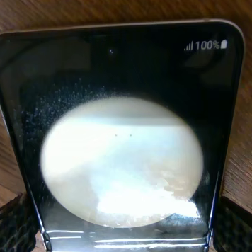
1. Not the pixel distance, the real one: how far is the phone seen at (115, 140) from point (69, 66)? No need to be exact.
3 cm or so.
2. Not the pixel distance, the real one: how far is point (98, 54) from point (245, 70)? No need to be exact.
5 cm or so.
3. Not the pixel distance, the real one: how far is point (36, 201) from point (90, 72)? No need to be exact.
6 cm or so.
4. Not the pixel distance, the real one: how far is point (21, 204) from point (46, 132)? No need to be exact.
3 cm or so.
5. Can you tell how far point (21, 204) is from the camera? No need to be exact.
Roughly 9 cm from the viewpoint.
